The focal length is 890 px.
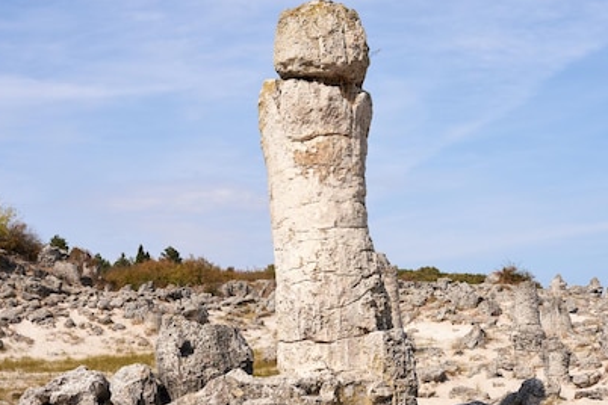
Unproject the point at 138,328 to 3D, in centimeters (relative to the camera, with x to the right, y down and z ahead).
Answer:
(-593, 452, 3177)

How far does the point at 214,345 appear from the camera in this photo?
45.0 ft

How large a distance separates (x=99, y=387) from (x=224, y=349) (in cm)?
235

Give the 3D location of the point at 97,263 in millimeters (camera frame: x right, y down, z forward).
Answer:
(-10674, 3166, 45884)

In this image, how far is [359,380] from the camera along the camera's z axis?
38.4 ft

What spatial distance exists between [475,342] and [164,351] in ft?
40.6

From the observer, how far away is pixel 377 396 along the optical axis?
1163 centimetres

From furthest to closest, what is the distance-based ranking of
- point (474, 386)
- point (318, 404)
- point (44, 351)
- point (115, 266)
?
point (115, 266) > point (44, 351) > point (474, 386) > point (318, 404)

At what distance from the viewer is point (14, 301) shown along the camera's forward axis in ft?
109

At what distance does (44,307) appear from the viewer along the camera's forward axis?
32.6m

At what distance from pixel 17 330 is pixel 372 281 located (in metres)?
21.1

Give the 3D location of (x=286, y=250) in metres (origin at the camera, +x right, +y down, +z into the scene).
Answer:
(-0.24, 0.65, 12.25)

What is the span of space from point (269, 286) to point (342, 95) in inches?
1136

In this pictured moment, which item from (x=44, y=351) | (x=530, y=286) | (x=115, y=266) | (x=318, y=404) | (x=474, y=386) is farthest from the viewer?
(x=115, y=266)

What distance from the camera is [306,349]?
11941 mm

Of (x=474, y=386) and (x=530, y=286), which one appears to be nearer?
(x=474, y=386)

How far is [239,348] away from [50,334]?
1784cm

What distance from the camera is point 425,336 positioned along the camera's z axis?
88.6 ft

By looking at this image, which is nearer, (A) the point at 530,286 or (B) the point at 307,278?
(B) the point at 307,278

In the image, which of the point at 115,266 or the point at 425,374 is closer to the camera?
the point at 425,374

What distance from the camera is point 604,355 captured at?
1901 cm

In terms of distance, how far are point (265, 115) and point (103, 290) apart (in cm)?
2762

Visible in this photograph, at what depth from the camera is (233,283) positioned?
40.4 metres
